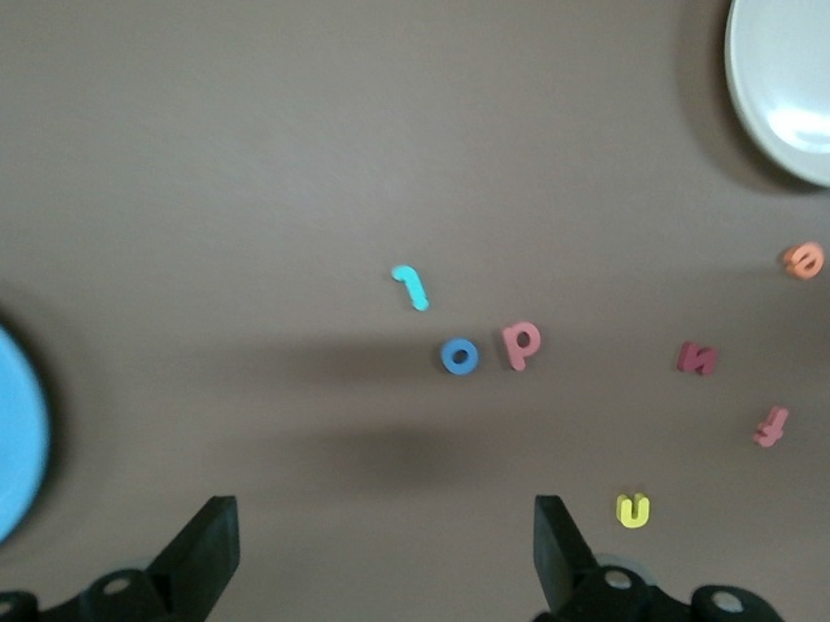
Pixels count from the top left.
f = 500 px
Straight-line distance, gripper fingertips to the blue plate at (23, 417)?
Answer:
27.1 centimeters.
